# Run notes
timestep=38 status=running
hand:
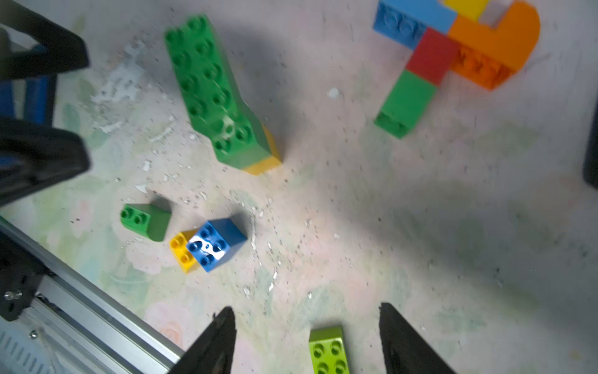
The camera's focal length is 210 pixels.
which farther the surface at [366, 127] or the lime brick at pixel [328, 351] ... The surface at [366, 127].
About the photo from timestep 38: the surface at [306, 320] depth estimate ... 21.3 centimetres.
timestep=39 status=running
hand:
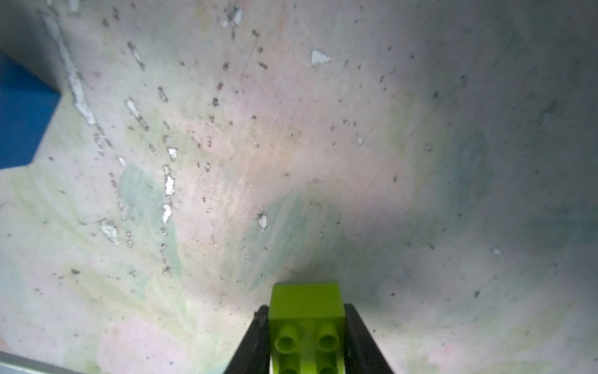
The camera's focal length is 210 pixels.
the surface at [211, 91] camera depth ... 7.7 centimetres.
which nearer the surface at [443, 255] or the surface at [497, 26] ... The surface at [497, 26].
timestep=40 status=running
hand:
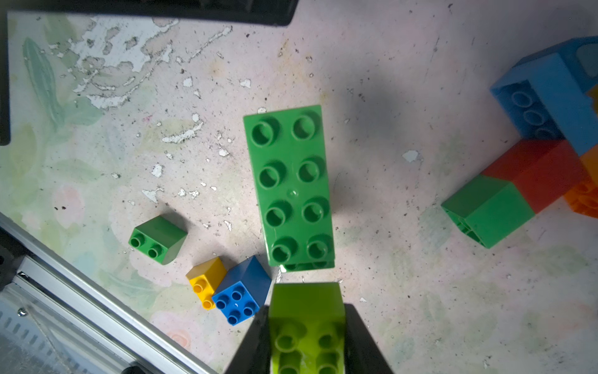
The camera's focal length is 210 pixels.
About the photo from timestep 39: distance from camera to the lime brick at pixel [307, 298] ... 9.0 centimetres.
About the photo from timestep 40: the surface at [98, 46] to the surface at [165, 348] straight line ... 28.7 centimetres.
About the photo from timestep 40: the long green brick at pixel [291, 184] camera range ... 8.9 centimetres.
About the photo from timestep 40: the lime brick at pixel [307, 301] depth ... 8.8 centimetres.
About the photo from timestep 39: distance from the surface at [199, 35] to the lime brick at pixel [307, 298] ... 10.1 centimetres.
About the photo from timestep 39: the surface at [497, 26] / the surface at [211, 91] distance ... 10.3 centimetres.
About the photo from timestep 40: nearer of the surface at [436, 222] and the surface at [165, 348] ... The surface at [436, 222].
